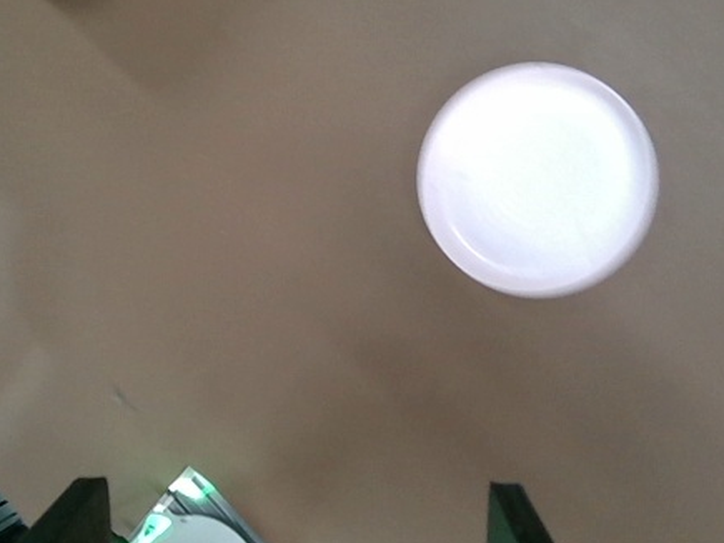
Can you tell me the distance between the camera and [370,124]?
58.4 centimetres

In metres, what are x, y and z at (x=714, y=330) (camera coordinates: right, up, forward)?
(0.279, -0.047, 0.514)

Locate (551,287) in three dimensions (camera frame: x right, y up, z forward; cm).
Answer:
(15.8, -1.3, 54.0)

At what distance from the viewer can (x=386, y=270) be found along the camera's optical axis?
23.66 inches

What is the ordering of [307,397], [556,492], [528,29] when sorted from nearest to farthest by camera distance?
[528,29] → [556,492] → [307,397]

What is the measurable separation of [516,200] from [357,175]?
14.7 centimetres

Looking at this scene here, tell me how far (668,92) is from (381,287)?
0.287 meters

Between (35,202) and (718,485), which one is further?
(35,202)

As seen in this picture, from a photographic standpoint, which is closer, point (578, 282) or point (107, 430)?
point (578, 282)

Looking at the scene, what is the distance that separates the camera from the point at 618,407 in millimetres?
548

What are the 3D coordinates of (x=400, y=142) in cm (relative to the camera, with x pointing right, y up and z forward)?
(3.4, 11.6, 57.8)

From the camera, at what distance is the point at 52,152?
28.15 inches

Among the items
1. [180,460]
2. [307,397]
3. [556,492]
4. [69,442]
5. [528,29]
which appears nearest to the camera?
[528,29]

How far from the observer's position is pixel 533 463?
1.907 ft

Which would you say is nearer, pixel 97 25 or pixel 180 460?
pixel 97 25

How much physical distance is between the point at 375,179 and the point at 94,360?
40.4 cm

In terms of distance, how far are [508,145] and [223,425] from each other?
1.354 feet

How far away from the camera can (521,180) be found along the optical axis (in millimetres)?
543

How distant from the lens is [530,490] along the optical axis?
0.586 m

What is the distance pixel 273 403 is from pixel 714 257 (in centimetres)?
42.6

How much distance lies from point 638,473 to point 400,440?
0.210m

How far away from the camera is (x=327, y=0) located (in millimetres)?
580

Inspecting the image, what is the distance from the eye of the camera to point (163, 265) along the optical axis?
2.251 ft
